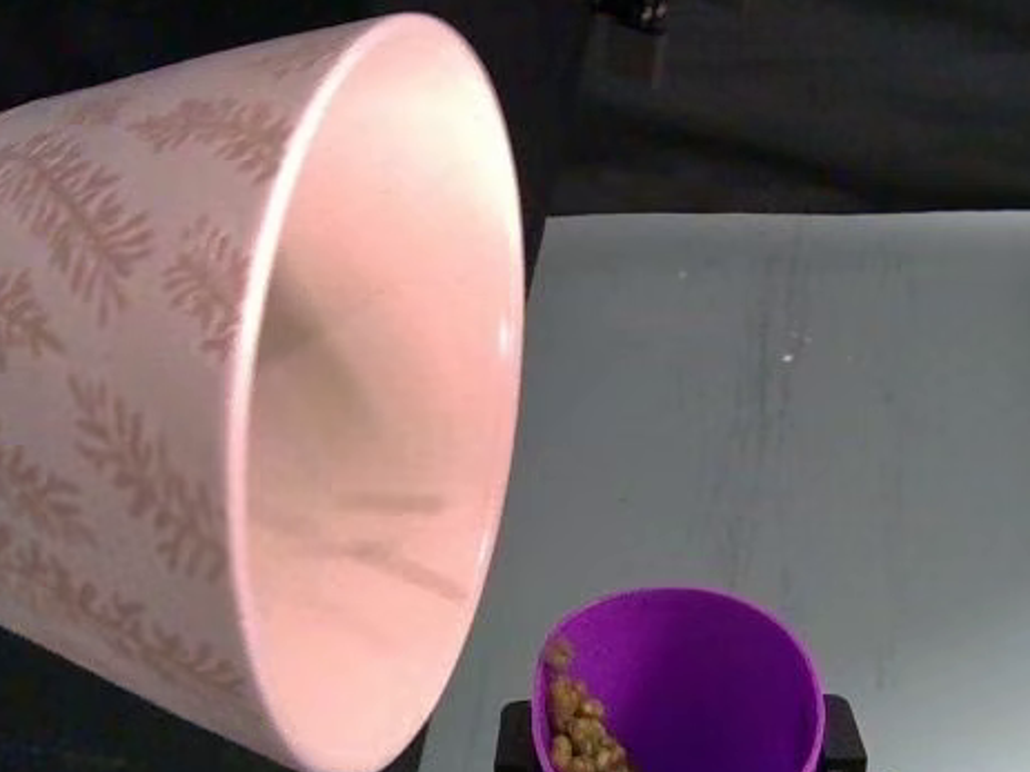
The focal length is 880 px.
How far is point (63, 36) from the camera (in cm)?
16.7
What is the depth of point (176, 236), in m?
0.107
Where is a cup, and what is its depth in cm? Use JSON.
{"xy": [212, 288], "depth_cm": 10.3}
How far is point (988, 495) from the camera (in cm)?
76.8
